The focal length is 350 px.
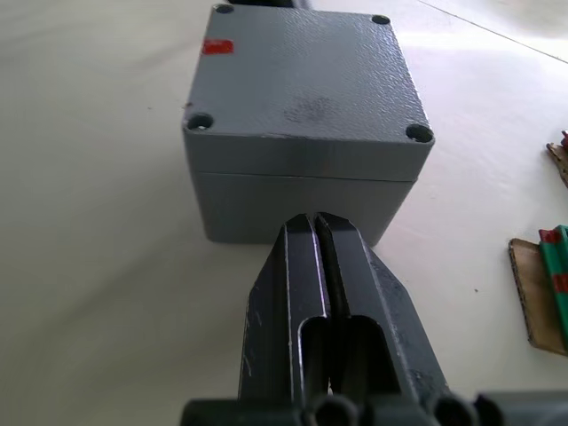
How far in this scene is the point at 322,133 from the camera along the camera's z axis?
9.1cm

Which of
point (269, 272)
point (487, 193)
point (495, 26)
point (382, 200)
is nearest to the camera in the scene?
point (269, 272)

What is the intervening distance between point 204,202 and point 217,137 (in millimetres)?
27

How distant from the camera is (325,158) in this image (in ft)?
0.31

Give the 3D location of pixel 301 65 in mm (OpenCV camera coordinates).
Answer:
(5, -46, 109)

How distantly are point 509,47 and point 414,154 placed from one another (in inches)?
7.98

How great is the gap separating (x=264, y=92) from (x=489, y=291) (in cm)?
10.3

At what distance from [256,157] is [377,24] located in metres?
0.08

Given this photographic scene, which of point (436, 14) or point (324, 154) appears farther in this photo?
point (436, 14)

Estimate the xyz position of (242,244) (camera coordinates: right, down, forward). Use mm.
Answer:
(-15, 12, 127)

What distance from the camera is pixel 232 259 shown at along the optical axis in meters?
0.12

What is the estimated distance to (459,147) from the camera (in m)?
0.17

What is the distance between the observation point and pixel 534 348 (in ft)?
0.36

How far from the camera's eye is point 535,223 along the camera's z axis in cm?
14.1

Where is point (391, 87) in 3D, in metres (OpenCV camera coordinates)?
(0.033, -0.038, 0.107)

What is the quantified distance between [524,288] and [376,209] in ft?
0.21

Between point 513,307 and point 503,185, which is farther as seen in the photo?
point 503,185

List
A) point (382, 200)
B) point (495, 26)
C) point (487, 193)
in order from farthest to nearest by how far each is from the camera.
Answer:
point (495, 26) → point (487, 193) → point (382, 200)

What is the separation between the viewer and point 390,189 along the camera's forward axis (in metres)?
0.10

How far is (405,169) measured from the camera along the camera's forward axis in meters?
0.10

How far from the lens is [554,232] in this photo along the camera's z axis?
13.0cm

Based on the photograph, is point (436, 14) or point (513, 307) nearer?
point (513, 307)

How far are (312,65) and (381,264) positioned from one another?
0.07m
